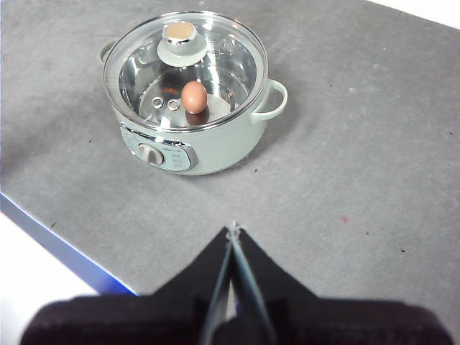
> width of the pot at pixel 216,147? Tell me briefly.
Somewhere near 242 millimetres.
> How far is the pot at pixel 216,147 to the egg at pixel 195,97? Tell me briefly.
My estimate is 98 millimetres.
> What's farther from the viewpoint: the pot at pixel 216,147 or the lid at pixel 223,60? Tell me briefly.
It's the lid.
